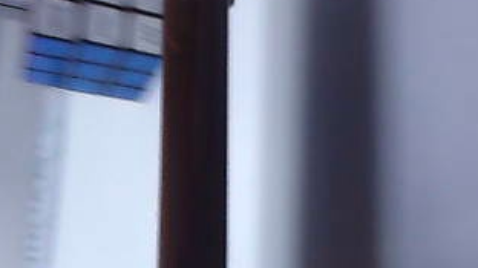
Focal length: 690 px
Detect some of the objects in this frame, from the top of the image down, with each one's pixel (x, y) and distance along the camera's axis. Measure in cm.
- gray box: [111, 26], 29.4 cm
- gray box: [147, 31], 30.0 cm

